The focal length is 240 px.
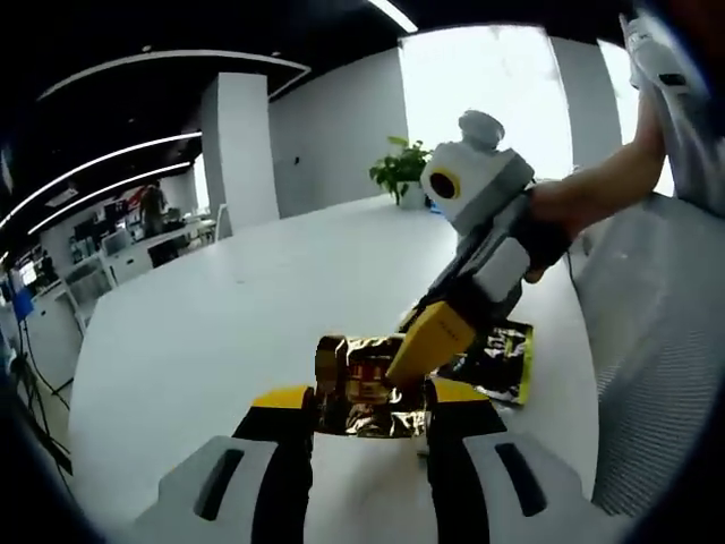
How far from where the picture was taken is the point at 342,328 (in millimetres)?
287

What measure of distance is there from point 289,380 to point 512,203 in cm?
24.1

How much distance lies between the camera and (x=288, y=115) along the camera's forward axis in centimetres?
290.7

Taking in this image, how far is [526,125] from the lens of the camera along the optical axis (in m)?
1.618

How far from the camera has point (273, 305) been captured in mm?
353

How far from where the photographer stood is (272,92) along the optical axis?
2826mm

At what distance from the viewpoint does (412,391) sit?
0.112 meters

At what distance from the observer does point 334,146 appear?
9.091 ft

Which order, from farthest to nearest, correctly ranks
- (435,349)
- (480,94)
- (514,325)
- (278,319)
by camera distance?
(480,94)
(278,319)
(514,325)
(435,349)

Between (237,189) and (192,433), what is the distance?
2.840 m

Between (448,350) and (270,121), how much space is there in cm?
421.7

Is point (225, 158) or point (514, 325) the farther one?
point (225, 158)

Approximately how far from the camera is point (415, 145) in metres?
1.113

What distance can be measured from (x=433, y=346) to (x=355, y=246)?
0.505 meters

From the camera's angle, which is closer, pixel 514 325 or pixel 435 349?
pixel 435 349

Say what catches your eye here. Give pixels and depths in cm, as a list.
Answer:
- white counter (227, 329): 29.8 cm
- potted plant (399, 170): 100.9 cm

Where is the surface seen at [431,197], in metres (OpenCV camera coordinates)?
(0.053, -0.062, 0.189)

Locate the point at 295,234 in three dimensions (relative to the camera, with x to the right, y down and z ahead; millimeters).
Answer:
(-258, -134, 824)
